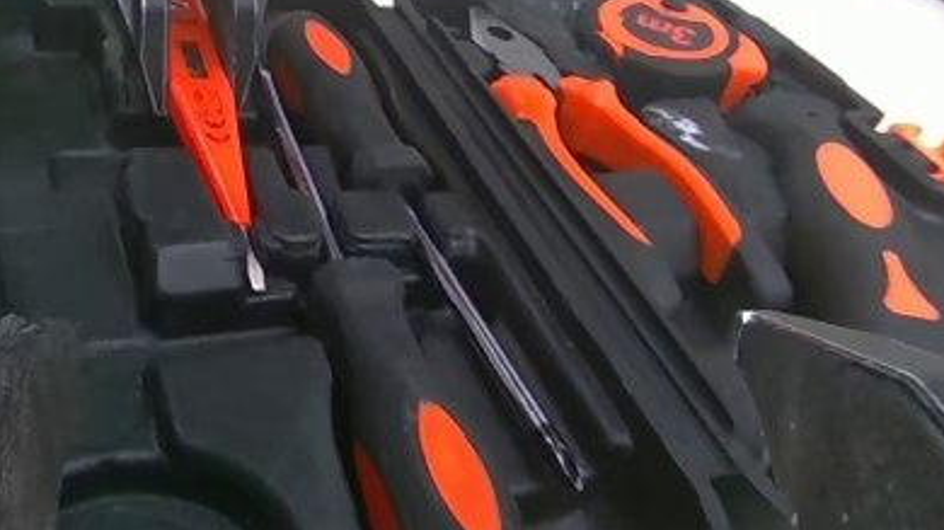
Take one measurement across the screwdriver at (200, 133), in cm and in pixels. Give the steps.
Actual span ≈ 1.6 cm
Edges: (179, 137), (239, 127)
Span in pixels = √((239 − 179)² + (137 − 127)²) = 61 px
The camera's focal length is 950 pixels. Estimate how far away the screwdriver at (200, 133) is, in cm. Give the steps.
Distance from the camera = focal length × actual span / span in pixels = 950 × 1.6 / 61 = 24.9 cm
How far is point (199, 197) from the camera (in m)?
0.24
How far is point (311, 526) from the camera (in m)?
0.17
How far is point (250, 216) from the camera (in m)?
0.24
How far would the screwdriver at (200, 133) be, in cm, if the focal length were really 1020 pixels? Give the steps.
Distance from the camera = focal length × actual span / span in pixels = 1020 × 1.6 / 61 = 26.8 cm
